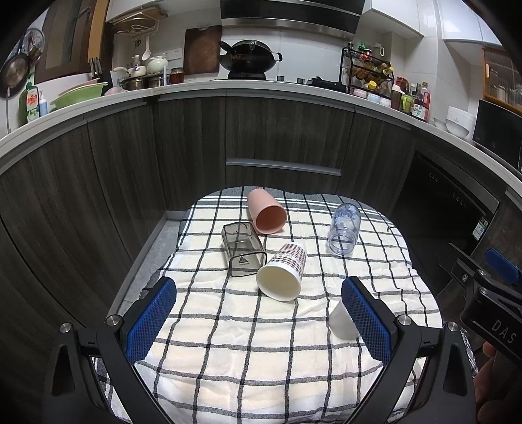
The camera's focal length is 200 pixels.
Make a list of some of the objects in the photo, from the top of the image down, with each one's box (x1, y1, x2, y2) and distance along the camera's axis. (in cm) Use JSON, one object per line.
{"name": "black wok", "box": [220, 53, 283, 74], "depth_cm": 80.6}
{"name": "pink cup", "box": [247, 189, 287, 235], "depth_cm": 46.8}
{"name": "transparent gray plastic cup", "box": [328, 203, 361, 256], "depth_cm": 38.8}
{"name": "transparent gray plastic cup", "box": [221, 221, 267, 277], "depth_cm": 32.2}
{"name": "white paper cup", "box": [256, 242, 307, 301], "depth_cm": 30.0}
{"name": "white paper cup", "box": [329, 300, 360, 341], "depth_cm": 25.5}

